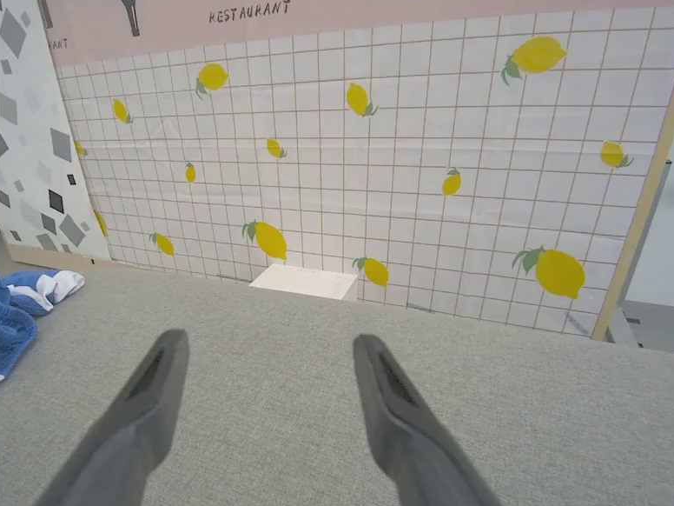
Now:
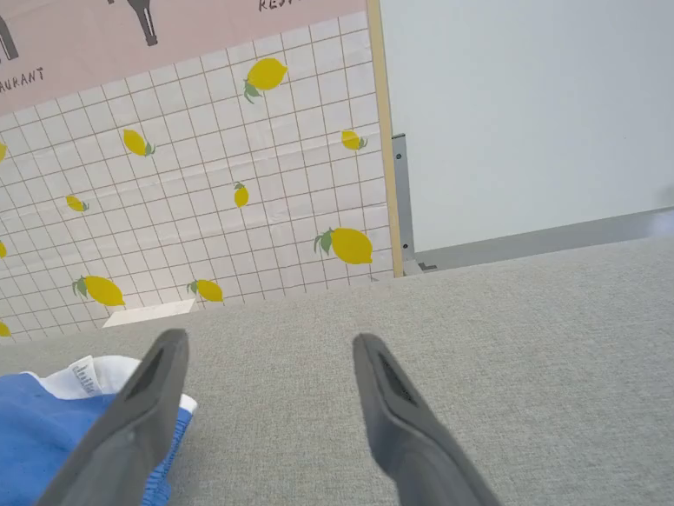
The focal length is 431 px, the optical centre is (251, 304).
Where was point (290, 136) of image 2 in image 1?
[538, 131]
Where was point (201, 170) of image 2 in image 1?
[417, 145]
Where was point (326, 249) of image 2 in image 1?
[526, 267]
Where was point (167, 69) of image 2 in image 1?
[423, 26]
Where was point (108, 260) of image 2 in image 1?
[285, 212]
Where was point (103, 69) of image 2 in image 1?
[352, 14]
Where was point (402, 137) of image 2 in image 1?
[668, 166]
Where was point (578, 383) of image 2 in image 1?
out of view
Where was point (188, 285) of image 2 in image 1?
[356, 260]
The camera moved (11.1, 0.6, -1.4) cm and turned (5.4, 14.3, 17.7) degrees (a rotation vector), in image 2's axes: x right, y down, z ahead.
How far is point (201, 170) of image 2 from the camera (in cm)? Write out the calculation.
Same point in image 1: (417, 145)
Lens distortion: small
Corrected for the turn = (417, 145) rotated by (-5.4, -14.3, -17.7) degrees = (256, 172)
Parallax in x = 256 - 201 = 55 px
Pixels from centre = 256 - 251 = 5 px
Depth = (focal length × move right - pixels from centre × move ahead) / parallax = (431 × 11.1 - 5 × (-1.4)) / 55 = (4784.1 - (-7)) / 55 = 4791.1 / 55 = 87.1 cm
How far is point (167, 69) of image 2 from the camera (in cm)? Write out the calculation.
Same point in image 1: (423, 26)
Lens distortion: small
Corrected for the turn = (423, 26) rotated by (-5.4, -14.3, -17.7) degrees = (227, 70)
Parallax in x = 227 - 167 = 60 px
Pixels from centre = 227 - 251 = -24 px
Depth = (focal length × move right - pixels from centre × move ahead) / parallax = (431 × 11.1 - (-24) × (-1.4)) / 60 = (4784.1 - 33.6) / 60 = 4750.5 / 60 = 79.2 cm
